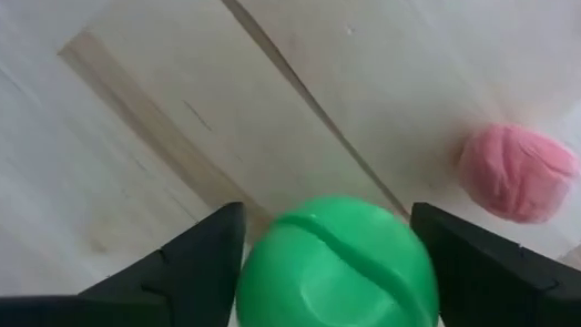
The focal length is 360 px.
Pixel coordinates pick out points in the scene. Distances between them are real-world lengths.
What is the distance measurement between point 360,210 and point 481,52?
59 millimetres

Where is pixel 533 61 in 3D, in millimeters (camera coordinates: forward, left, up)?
(103, -72, 30)

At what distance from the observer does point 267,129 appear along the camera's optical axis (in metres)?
0.105

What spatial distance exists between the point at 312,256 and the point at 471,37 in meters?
0.077

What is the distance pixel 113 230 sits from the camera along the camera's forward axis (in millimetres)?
110

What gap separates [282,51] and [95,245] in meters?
0.081

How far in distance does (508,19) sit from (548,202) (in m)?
0.053

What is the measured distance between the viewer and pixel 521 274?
0.063m

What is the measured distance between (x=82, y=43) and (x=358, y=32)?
75mm

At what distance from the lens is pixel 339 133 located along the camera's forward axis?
4.17 inches

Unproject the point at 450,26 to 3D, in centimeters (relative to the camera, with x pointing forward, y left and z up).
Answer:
(10.0, -4.6, 3.9)

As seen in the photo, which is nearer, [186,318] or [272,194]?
[186,318]

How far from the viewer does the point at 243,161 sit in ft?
0.350

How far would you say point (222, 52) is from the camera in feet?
0.325

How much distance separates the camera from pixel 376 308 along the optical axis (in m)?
0.077

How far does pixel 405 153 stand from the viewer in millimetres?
108

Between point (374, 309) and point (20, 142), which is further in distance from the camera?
point (20, 142)

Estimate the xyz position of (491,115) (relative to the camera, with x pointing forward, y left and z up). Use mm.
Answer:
(106, -61, 14)

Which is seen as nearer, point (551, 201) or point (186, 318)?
point (186, 318)

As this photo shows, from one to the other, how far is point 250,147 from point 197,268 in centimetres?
4.5

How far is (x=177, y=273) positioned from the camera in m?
0.064
